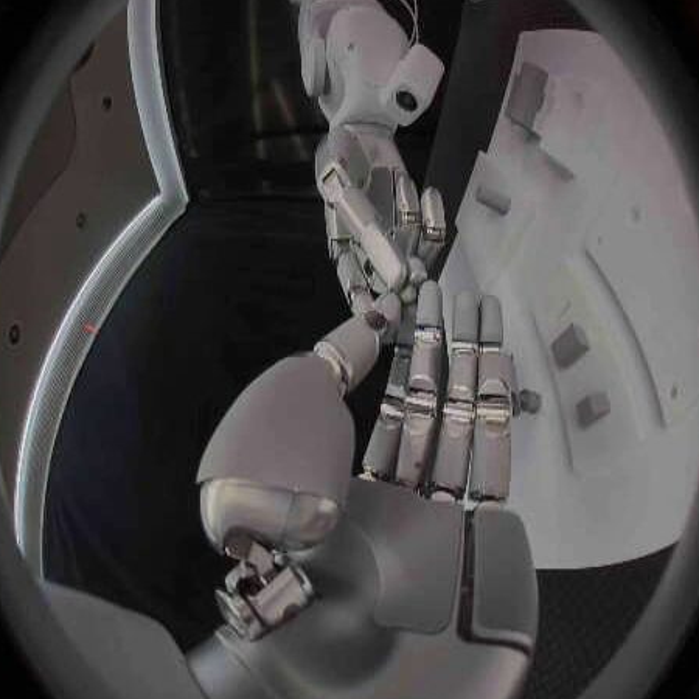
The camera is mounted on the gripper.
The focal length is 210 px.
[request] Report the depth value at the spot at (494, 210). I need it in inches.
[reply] The spot at (494, 210) sits about 6.8 in away.
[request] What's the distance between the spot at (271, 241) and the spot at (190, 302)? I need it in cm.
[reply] Straight line: 54.0 cm.
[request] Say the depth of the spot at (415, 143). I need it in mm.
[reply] Roughly 975 mm.
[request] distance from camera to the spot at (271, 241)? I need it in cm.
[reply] It's roughly 113.4 cm from the lens.
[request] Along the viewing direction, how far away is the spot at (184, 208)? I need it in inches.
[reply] I'd say 50.1 in.
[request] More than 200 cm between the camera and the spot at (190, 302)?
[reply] nope
